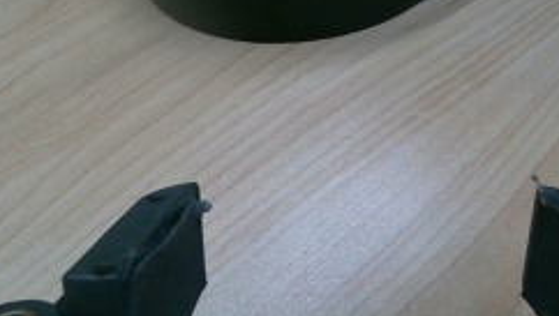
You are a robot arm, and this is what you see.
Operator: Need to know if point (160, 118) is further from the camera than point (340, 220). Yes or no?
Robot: yes
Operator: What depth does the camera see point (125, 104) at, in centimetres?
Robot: Its depth is about 19.1 centimetres.
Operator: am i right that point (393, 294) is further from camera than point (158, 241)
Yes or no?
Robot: yes
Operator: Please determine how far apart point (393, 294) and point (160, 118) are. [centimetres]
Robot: Approximately 10.3 centimetres.
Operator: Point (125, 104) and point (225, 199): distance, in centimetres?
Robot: About 6.1 centimetres, straight-line.
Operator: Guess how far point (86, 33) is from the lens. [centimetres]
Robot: Point (86, 33) sits about 22.2 centimetres away.
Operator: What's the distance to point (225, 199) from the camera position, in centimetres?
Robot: 15.9 centimetres or so.
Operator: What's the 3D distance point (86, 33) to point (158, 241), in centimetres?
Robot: Approximately 16.8 centimetres.
